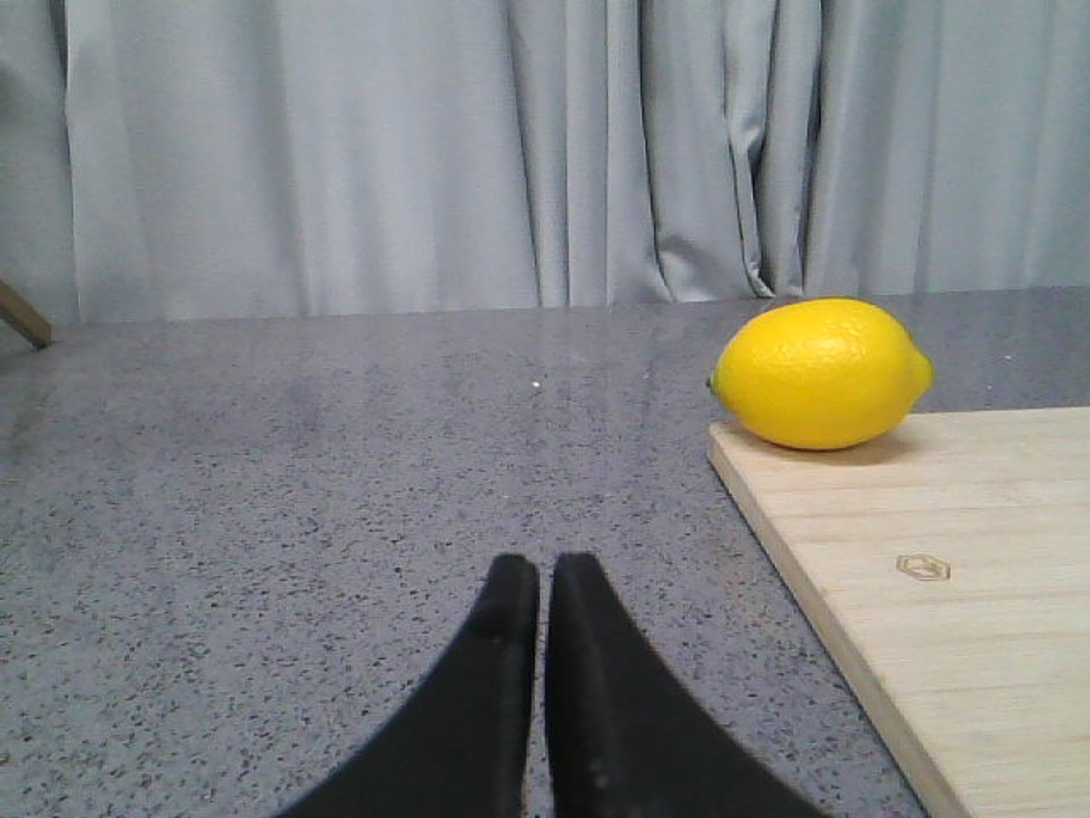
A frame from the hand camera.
If something struck the lemon on its right as seen in the photo, would the lemon move toward the middle or the edge of the frame?
The middle.
If the image were mistakenly rotated a full 360 degrees, which side of centre would the lemon land on, left or right?
Right.
